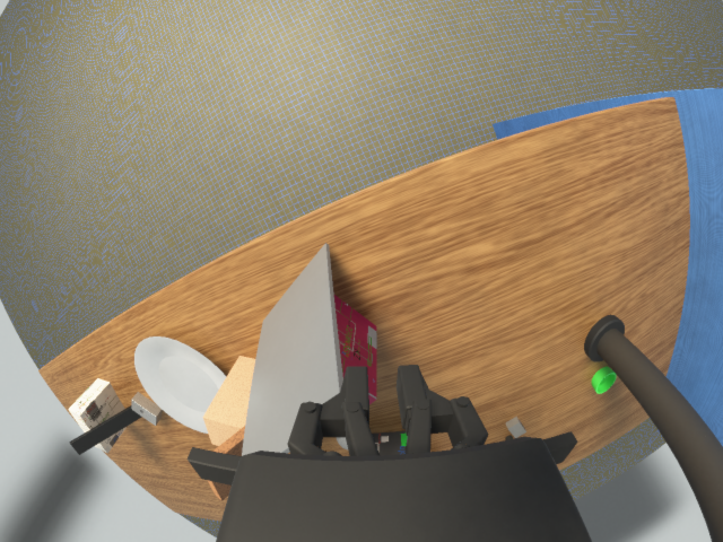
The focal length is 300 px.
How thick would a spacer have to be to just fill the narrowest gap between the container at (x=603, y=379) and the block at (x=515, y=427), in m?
0.16 m
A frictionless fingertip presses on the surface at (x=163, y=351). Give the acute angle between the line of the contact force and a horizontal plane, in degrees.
72°
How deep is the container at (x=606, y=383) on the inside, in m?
0.02 m
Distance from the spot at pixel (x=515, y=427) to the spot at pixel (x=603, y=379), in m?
0.22 m
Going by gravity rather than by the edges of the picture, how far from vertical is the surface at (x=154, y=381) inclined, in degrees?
72°
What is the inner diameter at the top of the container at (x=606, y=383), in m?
0.05 m
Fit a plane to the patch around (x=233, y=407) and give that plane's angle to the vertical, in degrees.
0°
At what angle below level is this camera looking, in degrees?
69°
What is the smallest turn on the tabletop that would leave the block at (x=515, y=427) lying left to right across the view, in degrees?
50°
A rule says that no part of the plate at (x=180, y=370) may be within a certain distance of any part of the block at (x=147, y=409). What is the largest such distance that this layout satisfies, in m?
0.03 m
